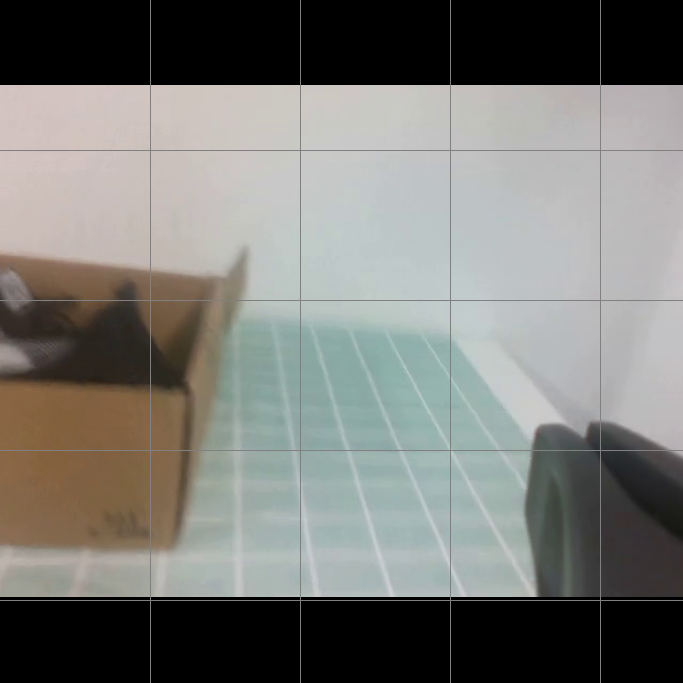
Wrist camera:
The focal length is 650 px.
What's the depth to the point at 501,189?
26.8 inches
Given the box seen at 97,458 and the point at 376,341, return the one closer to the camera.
The box seen at 97,458
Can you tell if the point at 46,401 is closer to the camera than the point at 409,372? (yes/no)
Yes
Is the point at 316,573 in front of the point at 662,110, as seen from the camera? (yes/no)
Yes
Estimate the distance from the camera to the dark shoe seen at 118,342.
15.9 inches
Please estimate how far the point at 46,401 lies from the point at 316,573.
7.3 inches
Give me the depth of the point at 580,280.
28.9 inches
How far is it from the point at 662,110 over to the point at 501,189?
7.0 inches
